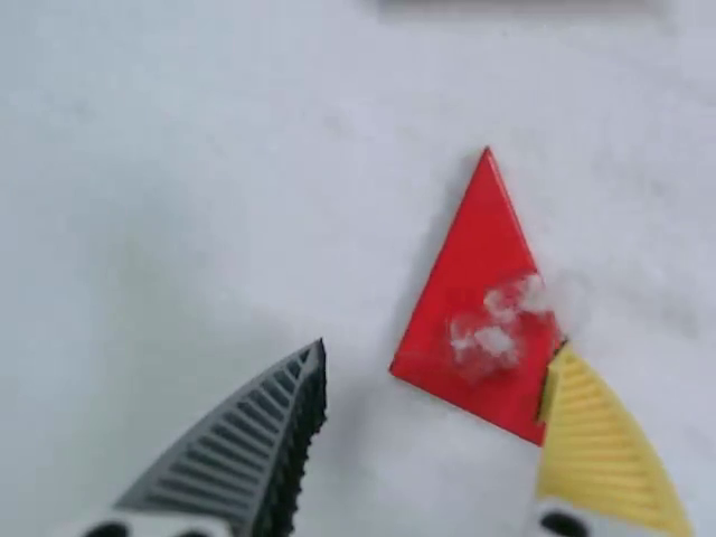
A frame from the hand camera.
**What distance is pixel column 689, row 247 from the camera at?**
12.5 cm.

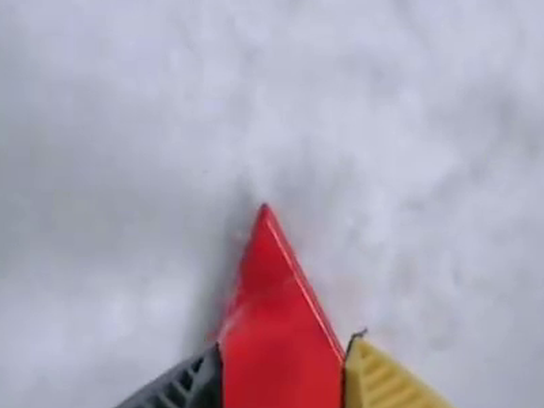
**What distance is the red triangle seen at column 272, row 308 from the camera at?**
15.1 cm.

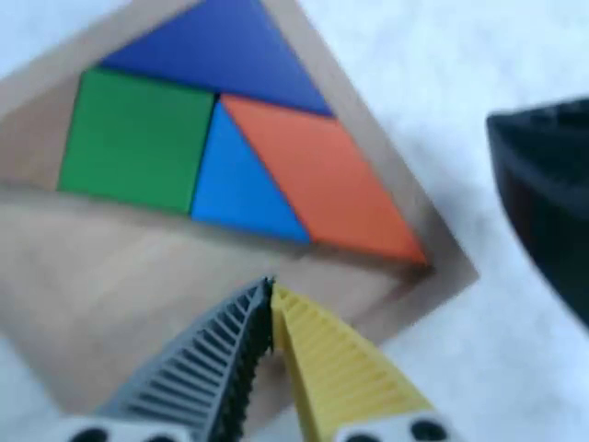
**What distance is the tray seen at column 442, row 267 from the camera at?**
12.0 cm.

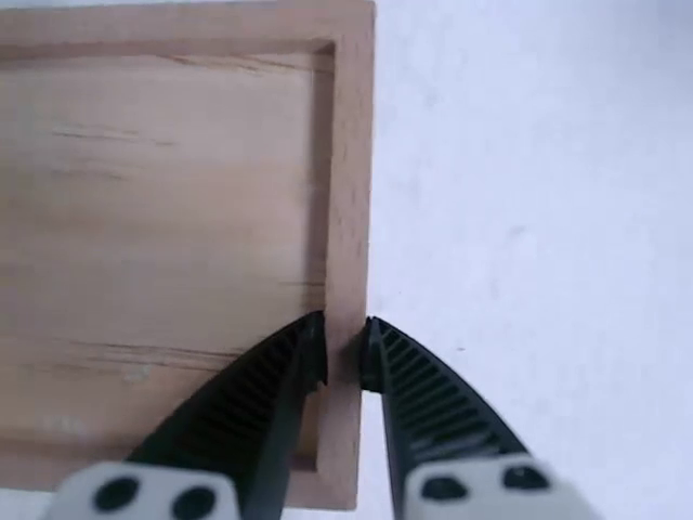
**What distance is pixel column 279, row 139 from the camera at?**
14.5 cm.

